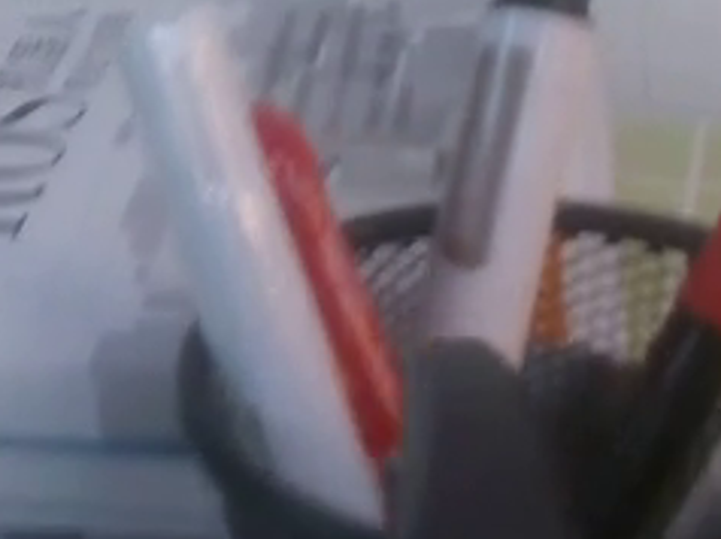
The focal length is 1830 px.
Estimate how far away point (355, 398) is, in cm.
24.4
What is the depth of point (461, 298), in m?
0.272
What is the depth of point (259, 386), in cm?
24.0
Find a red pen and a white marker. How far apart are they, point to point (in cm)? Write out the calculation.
Red pen: at (355, 328), depth ≈ 24.7 cm
White marker: at (262, 322), depth ≈ 23.9 cm
Difference in the image plane ≈ 1.3 cm
Depth difference = 24.7 - 23.9 = 0.8 cm
Distance = √(difference in the image plane² + depth difference²) = √(1.3² + 0.8²) = 1.5 cm
